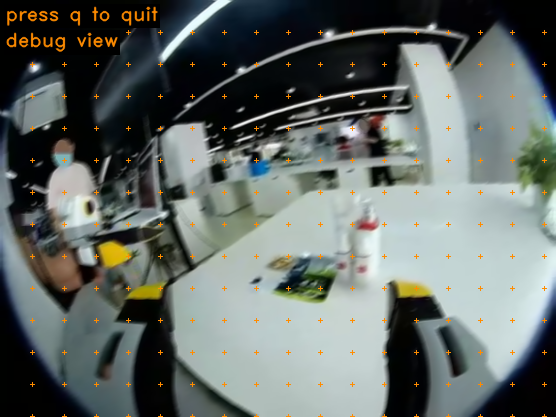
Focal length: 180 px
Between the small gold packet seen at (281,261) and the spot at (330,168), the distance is 7.2 feet.
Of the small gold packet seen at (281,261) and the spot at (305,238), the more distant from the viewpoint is the spot at (305,238).
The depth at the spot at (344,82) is 11.8 feet.
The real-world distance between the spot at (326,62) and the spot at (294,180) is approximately 8.0 feet.
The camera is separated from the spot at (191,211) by 6.3 feet.
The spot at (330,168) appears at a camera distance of 8.1 feet.
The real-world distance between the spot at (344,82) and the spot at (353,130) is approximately 4.8 feet.
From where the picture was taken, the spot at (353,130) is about 15.3 feet away.
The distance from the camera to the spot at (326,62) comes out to 8.7 feet.
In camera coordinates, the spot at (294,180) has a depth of 9.9 feet.
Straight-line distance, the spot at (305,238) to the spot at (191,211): 5.7 feet.
